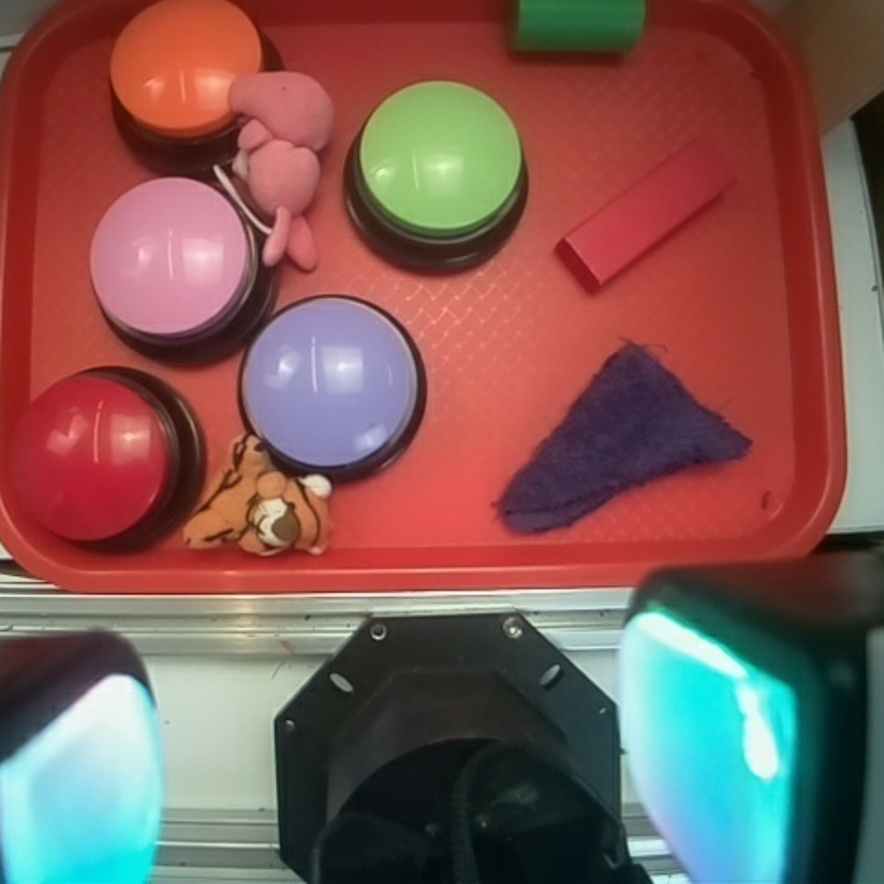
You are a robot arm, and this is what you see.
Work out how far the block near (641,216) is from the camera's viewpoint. 28.2 cm
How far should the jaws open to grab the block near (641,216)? 2.9 cm
